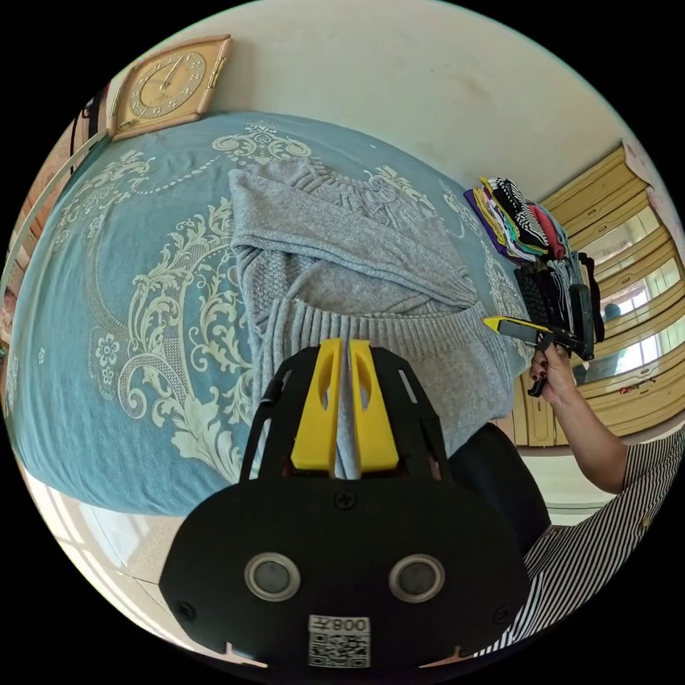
is the spot at pixel (265, 215) further away than 500 millimetres from cam
Answer in JSON.
Answer:
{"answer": false}
camera to the spot at pixel (417, 354) distance pls
(Unit: mm) Answer in JSON.
Answer:
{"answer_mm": 277}
How far off is the spot at pixel (202, 205) from whoever took this picture? (Unit: mm) Answer in JSON.
Answer:
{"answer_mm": 223}
